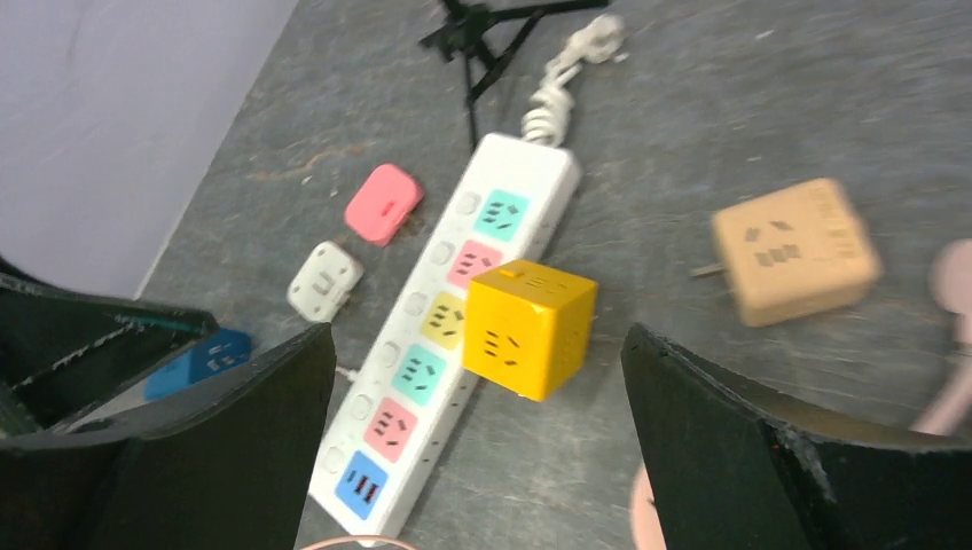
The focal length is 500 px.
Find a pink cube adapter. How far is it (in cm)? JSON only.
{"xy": [386, 199], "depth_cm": 42.7}
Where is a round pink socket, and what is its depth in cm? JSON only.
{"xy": [645, 526], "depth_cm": 25.4}
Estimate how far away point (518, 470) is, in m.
0.321
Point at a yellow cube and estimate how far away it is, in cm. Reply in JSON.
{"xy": [527, 300], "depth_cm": 26.8}
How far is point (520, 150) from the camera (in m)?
0.361
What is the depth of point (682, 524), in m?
0.104
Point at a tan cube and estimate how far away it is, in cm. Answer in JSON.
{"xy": [798, 257], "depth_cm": 23.6}
